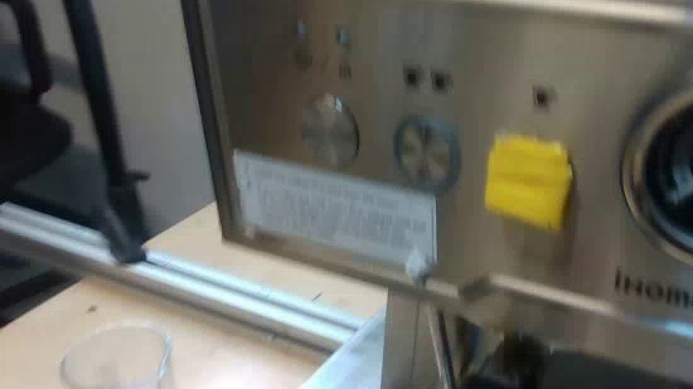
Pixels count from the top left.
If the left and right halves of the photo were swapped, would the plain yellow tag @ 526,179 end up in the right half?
no
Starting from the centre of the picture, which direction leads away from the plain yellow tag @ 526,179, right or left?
left
